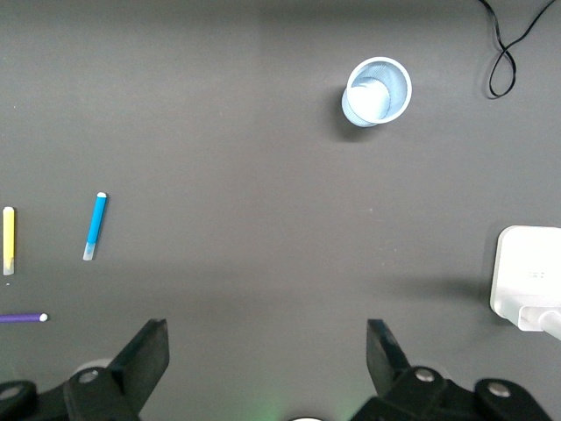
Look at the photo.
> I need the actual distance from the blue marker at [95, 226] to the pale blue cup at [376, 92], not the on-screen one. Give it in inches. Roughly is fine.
Straight line: 22 in.
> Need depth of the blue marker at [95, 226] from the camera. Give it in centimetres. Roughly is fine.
It's about 62 cm away.
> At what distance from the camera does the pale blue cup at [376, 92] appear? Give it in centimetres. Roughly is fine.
It's about 54 cm away.
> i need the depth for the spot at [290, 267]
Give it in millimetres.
It's about 621 mm away.
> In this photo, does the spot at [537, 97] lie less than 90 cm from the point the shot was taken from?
yes
